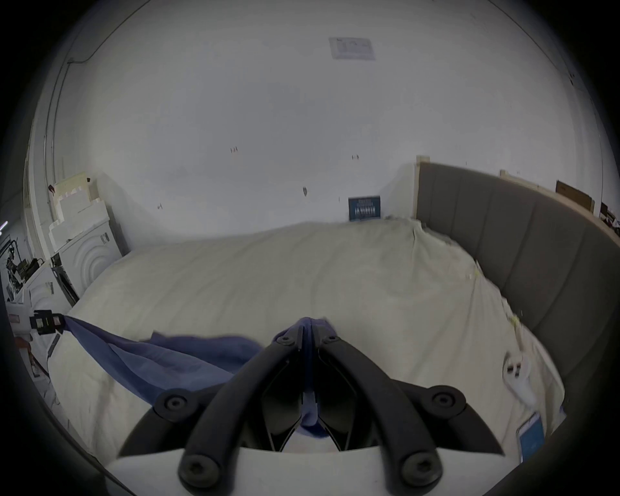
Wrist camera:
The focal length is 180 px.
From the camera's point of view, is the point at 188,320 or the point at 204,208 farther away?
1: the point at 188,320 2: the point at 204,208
2: the point at 204,208

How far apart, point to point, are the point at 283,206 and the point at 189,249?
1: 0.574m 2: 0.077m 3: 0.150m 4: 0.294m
1: 0.574m

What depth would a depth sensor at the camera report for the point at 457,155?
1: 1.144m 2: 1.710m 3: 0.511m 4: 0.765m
4: 0.765m

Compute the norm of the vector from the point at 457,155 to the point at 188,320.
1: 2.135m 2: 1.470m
2: 1.470m

